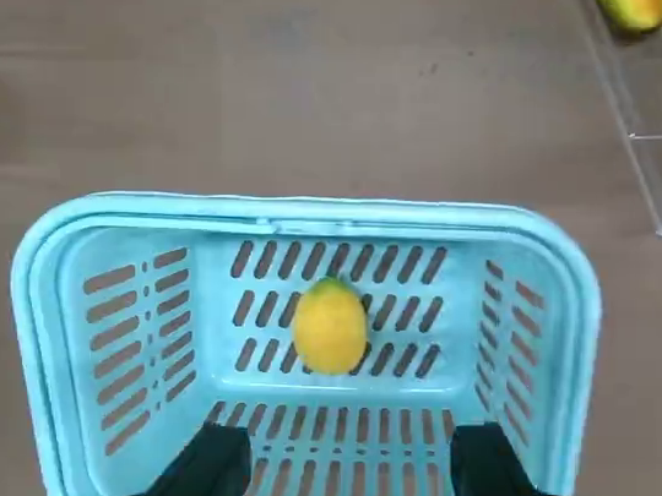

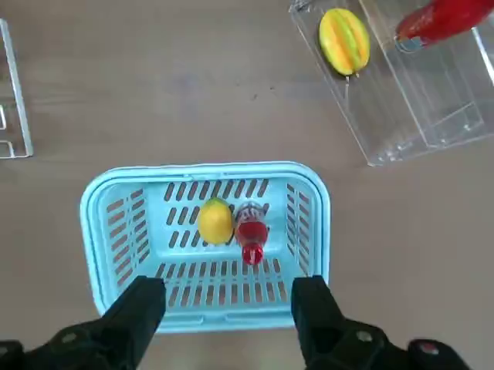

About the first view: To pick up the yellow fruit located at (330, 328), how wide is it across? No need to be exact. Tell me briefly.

Something like 7 cm.

